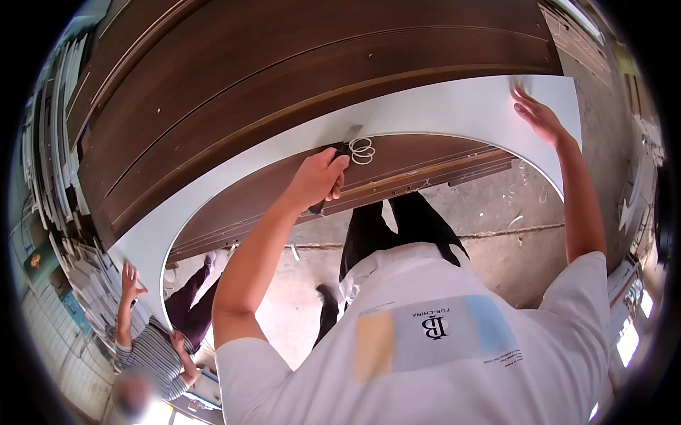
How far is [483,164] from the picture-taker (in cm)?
50.3

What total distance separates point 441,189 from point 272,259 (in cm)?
135.2

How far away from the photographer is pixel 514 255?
1.62m

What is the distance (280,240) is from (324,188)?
119mm

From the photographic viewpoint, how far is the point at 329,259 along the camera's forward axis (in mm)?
1555

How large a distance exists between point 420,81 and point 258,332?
1.855 feet

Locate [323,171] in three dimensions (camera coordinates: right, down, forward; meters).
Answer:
(-0.029, -0.076, 0.369)

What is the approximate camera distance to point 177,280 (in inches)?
68.87

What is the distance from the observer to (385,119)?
391 mm

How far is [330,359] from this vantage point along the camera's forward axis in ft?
0.74

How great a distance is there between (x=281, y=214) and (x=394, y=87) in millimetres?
325

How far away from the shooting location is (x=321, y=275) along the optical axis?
5.411ft

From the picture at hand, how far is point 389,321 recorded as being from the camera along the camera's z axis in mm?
245

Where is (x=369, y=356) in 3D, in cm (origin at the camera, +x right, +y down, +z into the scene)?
(3.3, 15.8, 20.5)

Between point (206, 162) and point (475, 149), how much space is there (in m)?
0.66

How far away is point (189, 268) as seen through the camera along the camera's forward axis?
5.203 feet

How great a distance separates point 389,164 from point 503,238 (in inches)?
71.58

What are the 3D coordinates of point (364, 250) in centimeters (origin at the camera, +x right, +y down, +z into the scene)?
(6.9, 10.2, 63.0)
